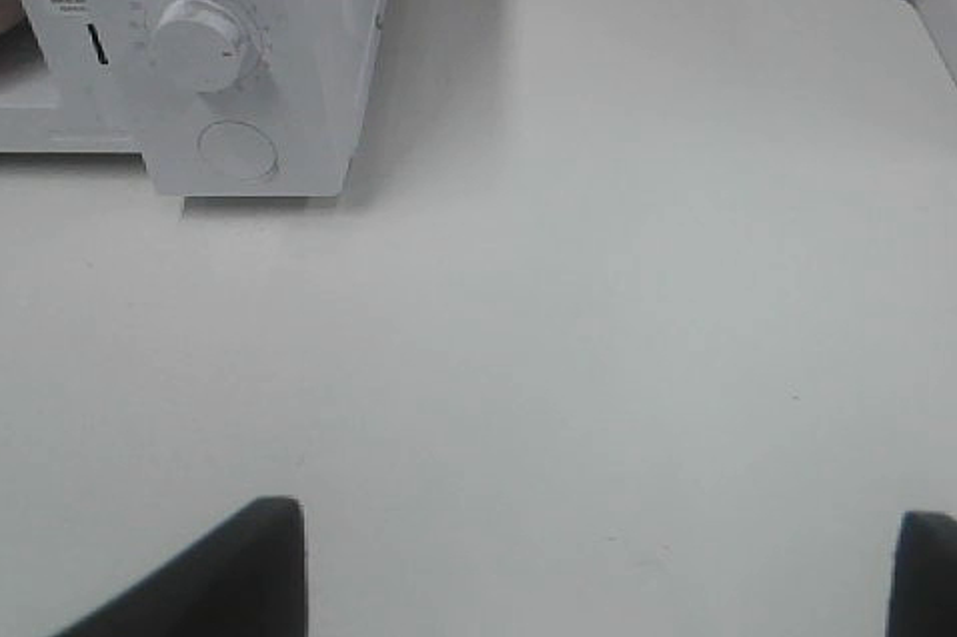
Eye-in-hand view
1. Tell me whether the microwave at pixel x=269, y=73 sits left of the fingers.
Yep
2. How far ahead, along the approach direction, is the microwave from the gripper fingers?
35.9 centimetres
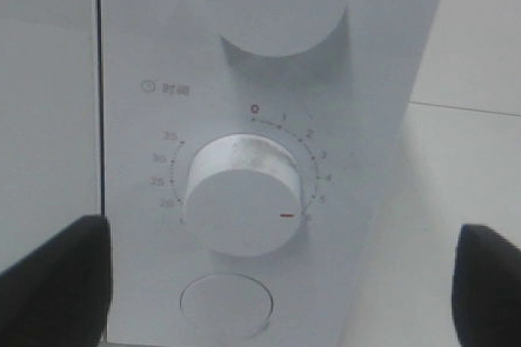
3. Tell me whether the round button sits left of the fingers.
Yep
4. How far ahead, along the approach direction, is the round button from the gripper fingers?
7.9 centimetres
